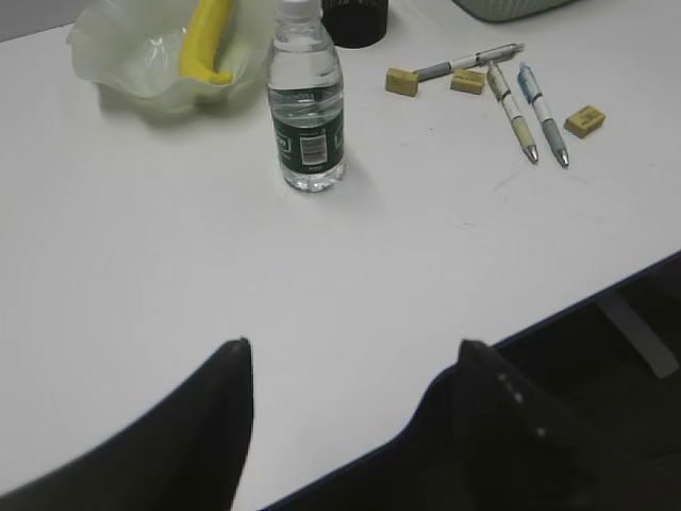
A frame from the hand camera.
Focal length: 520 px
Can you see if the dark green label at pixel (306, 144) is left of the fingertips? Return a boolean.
True
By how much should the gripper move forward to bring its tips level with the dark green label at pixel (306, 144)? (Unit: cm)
30.8
